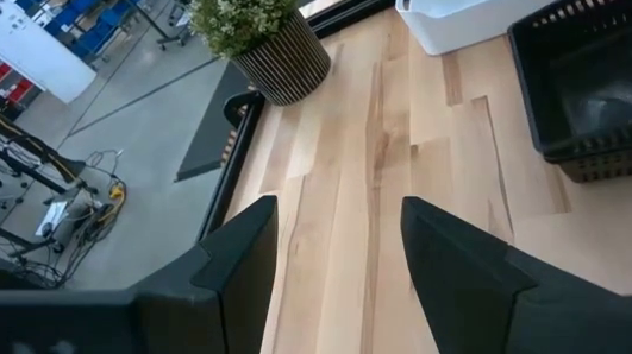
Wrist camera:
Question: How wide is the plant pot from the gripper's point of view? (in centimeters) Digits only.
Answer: 12.5

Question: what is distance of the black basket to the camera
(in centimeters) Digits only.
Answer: 36.5

